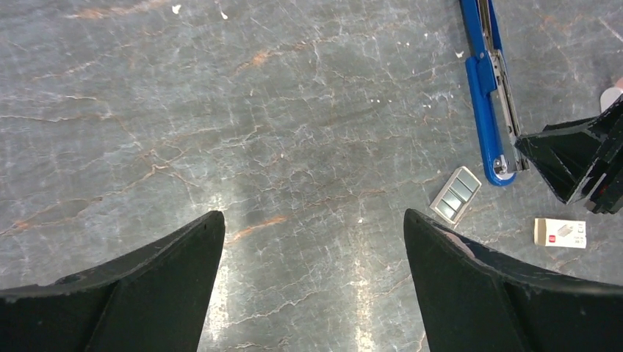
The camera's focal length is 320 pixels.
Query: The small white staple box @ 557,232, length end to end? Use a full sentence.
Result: The estimated length of the small white staple box @ 557,232 is 5.5 cm.
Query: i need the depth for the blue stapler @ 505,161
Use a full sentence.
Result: The blue stapler @ 505,161 sits 35.3 cm from the camera.
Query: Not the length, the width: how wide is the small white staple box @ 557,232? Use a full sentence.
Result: Side to side, the width of the small white staple box @ 557,232 is about 2.9 cm.
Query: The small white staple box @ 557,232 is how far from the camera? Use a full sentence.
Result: The small white staple box @ 557,232 lies at roughly 35.6 cm from the camera.
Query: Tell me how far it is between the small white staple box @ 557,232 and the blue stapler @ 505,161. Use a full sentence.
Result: A straight line from the small white staple box @ 557,232 to the blue stapler @ 505,161 would be 10.1 cm long.
